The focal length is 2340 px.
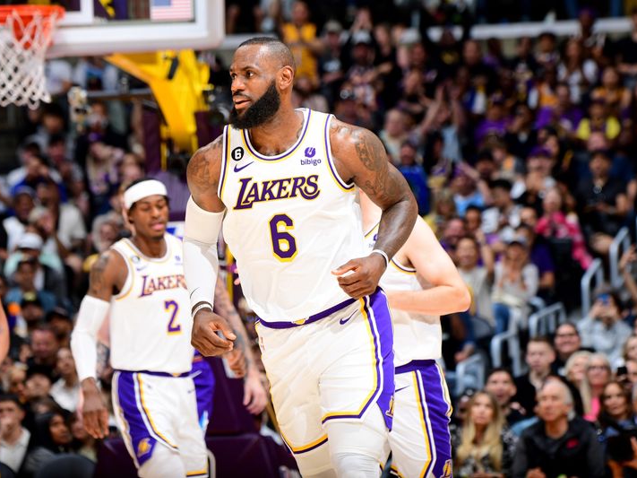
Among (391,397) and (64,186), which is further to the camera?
(64,186)

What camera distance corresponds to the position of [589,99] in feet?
100

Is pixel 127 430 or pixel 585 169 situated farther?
pixel 585 169

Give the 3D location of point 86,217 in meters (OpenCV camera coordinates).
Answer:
(-2.93, -0.27, 29.56)

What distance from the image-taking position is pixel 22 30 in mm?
17076

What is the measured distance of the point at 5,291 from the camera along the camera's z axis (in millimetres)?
24403

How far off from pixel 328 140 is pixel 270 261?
63cm

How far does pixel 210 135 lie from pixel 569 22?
17.4 meters

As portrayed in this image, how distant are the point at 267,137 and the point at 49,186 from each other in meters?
18.2

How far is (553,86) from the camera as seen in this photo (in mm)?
31284

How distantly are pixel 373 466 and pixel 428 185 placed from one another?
1801 centimetres

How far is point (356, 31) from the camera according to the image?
35.0 m

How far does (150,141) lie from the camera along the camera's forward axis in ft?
65.0

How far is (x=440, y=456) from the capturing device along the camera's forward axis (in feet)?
43.3

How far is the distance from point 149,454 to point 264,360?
327 centimetres

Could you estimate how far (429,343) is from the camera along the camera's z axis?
44.3ft

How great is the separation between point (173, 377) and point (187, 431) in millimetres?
378

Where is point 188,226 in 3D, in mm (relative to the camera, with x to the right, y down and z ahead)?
(-650, -63, 11703)

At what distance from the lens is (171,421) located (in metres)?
15.0

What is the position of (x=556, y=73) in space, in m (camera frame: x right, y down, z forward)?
(3.23, -2.25, 31.72)

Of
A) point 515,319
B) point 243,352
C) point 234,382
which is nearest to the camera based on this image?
point 243,352

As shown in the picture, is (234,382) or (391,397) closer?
(391,397)

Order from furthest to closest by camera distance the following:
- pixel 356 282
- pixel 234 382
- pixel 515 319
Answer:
pixel 515 319 > pixel 234 382 > pixel 356 282
